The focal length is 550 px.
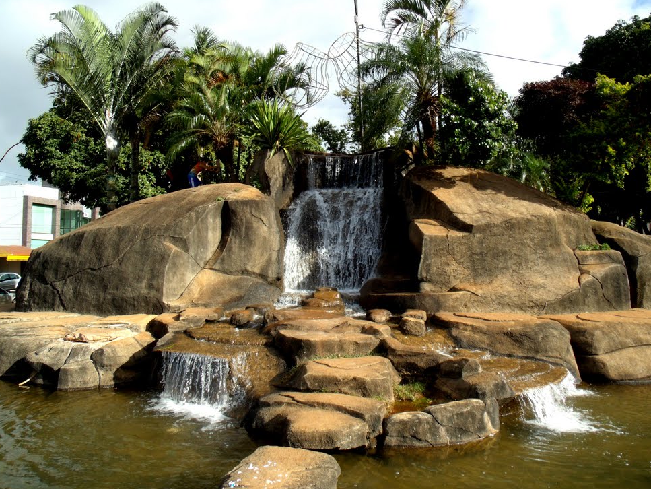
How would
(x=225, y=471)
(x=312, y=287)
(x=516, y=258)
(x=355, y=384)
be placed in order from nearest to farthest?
(x=225, y=471)
(x=355, y=384)
(x=516, y=258)
(x=312, y=287)

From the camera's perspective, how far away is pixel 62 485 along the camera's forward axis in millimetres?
5415

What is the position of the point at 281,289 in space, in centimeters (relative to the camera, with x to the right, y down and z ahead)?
(-104, 107, 1306)

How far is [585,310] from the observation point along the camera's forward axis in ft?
36.6

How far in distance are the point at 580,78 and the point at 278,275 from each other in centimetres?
1898

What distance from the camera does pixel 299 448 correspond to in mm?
5633

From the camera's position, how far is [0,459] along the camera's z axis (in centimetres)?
604

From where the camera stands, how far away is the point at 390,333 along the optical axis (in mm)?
8759

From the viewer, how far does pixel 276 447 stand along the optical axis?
536cm

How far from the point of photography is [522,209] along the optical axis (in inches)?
471

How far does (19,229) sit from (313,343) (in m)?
34.3

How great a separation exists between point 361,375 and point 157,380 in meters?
3.60

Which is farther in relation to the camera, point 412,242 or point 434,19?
point 434,19

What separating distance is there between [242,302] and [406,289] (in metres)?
3.56

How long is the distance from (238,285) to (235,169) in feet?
34.6

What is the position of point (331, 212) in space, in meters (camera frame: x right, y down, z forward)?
(0.16, -0.87, 14.94)

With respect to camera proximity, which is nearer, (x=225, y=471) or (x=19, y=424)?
(x=225, y=471)

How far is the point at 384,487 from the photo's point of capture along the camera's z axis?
5.32 metres

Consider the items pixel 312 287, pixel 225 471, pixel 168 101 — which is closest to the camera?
pixel 225 471

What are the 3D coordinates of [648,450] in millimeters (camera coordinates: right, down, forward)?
(3664, 2340, 6231)

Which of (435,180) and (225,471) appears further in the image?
(435,180)

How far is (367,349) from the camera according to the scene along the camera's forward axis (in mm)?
8102

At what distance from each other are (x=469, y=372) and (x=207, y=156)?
54.3 ft
